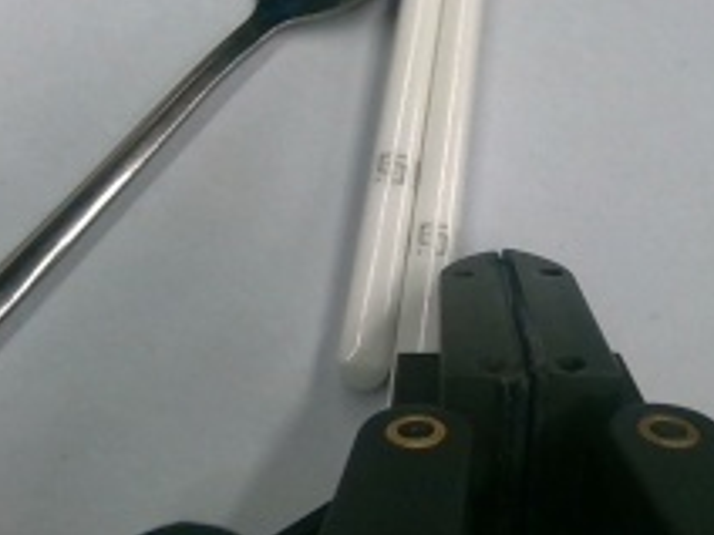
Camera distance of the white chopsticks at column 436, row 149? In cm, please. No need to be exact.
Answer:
12 centimeters
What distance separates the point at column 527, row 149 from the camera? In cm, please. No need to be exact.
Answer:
13 centimeters
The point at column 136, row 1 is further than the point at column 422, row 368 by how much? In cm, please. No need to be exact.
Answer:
5 centimeters
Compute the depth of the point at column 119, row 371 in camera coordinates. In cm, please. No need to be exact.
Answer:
11 centimeters
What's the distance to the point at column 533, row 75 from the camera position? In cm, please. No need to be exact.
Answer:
13 centimeters
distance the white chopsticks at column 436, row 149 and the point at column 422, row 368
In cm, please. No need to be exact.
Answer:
5 centimeters
